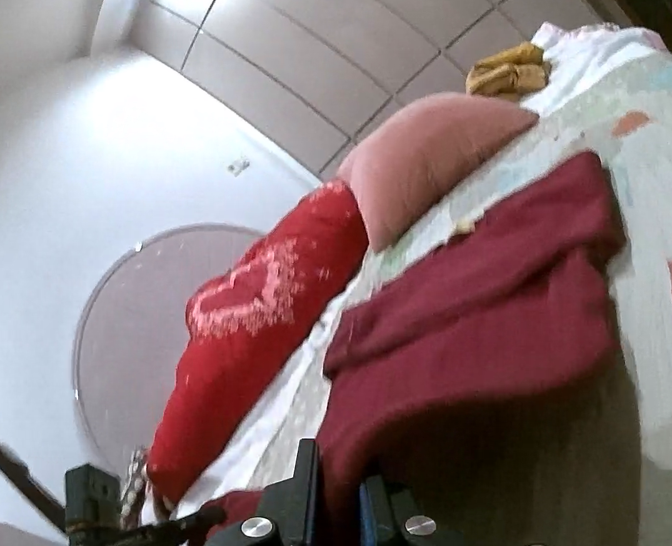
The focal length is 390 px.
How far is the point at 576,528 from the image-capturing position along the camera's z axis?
13.1 centimetres

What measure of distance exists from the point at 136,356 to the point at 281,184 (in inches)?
58.23

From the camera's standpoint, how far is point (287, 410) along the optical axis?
0.574 m

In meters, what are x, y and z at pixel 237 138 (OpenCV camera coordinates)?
(-0.660, -0.951, 2.509)

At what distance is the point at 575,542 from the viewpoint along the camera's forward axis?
125 millimetres

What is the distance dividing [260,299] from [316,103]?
1938 millimetres

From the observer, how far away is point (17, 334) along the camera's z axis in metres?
1.249

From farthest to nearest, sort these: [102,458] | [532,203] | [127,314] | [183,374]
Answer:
[127,314]
[102,458]
[183,374]
[532,203]

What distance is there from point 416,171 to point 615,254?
0.475m

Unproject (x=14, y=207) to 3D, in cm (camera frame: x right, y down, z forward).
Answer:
(-161.2, -44.1, 146.3)

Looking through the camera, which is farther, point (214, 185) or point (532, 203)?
point (214, 185)

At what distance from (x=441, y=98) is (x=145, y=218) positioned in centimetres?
165.4

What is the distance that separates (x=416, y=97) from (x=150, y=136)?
5.238 feet

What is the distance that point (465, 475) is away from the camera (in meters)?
0.216

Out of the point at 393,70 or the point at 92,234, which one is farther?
the point at 393,70

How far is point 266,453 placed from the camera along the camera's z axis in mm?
516

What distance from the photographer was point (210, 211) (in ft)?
6.906

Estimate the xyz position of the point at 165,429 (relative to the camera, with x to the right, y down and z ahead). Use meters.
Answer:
(-0.344, 0.301, 0.674)

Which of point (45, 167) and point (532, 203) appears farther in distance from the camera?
point (45, 167)

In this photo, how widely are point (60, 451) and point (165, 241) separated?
3.656 ft

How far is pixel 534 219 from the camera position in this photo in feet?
1.141

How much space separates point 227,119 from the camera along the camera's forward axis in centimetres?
255.6

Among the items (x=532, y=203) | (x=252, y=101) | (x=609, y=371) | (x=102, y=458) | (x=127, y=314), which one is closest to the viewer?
(x=609, y=371)
